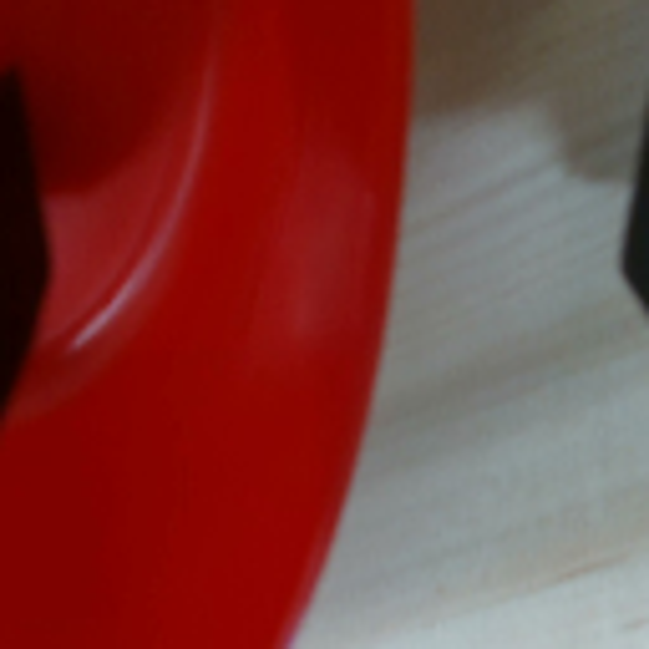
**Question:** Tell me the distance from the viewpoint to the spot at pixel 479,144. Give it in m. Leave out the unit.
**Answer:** 0.075

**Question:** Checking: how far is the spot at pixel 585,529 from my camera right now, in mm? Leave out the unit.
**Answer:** 102

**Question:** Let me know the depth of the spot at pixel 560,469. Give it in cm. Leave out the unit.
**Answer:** 9.7

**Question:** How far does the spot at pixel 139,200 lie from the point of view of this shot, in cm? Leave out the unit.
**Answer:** 7.9

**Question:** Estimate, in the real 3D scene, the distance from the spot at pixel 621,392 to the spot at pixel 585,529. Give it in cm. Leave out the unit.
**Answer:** 2.0

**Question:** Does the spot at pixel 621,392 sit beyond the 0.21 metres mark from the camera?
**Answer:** No.

